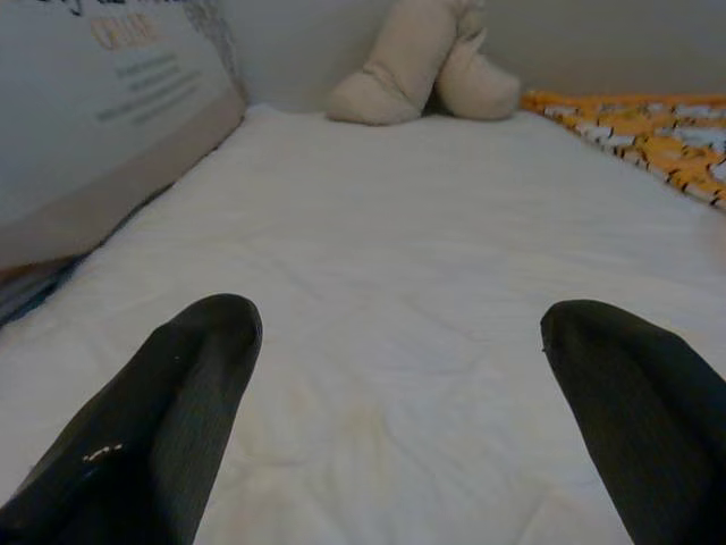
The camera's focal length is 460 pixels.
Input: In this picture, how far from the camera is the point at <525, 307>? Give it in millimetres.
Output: 438 millimetres.
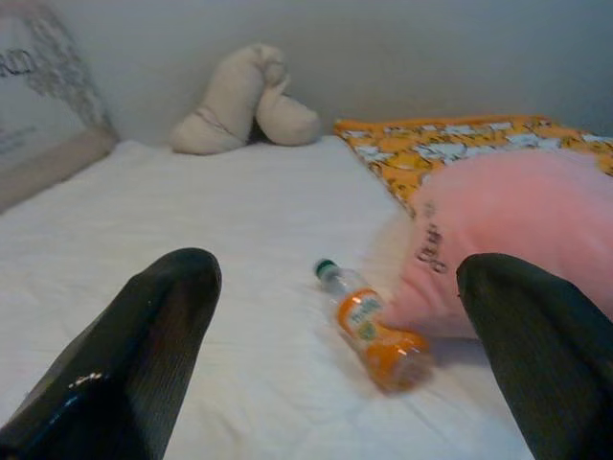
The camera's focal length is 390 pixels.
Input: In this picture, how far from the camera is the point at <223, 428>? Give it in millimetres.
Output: 332 millimetres.
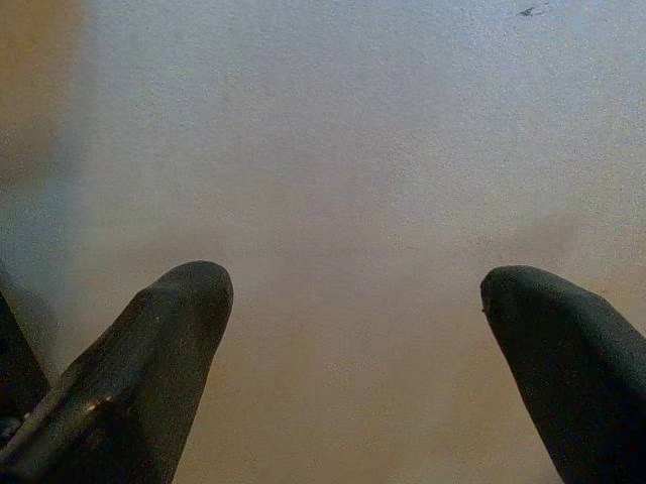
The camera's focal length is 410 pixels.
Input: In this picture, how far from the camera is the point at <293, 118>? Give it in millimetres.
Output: 266 millimetres.
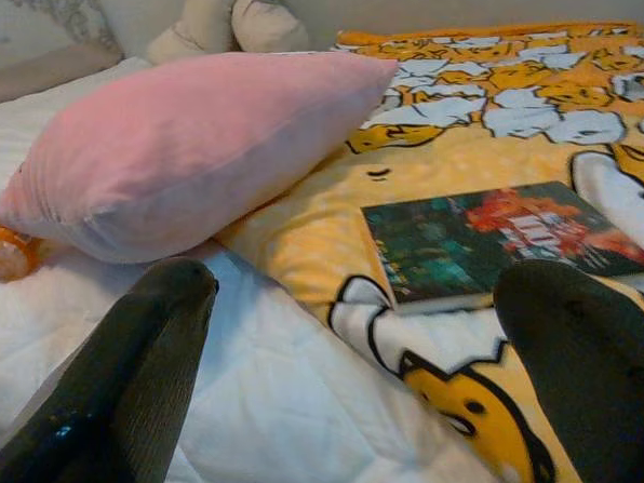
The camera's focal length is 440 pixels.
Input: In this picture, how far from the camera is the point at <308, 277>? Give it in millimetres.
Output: 350 millimetres.
